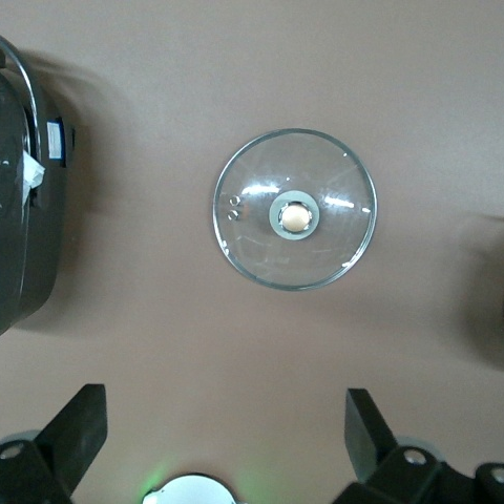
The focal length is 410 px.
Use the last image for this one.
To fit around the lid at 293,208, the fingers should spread 0.242 metres.
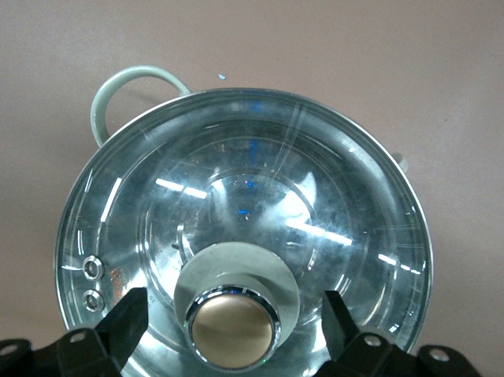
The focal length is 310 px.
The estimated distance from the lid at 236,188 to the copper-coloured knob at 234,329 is 0.093 metres.
